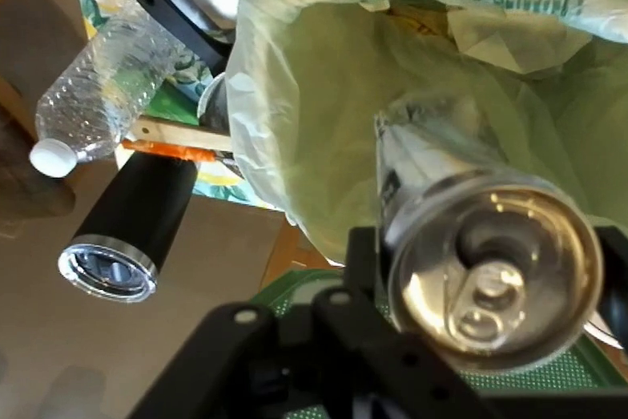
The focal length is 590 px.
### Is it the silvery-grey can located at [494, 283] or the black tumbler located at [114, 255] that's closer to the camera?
the silvery-grey can

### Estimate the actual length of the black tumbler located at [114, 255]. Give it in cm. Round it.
approximately 15 centimetres

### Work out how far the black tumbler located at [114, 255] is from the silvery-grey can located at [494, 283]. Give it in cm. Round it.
approximately 49 centimetres

